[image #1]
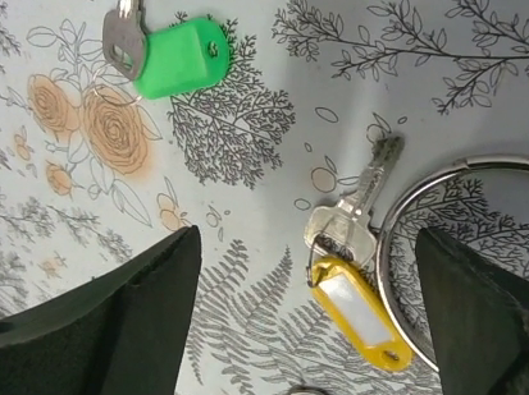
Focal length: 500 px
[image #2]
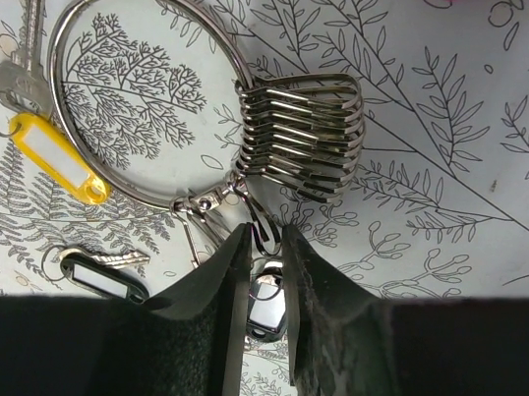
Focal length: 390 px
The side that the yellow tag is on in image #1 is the right.
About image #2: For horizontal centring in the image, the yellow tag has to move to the right.
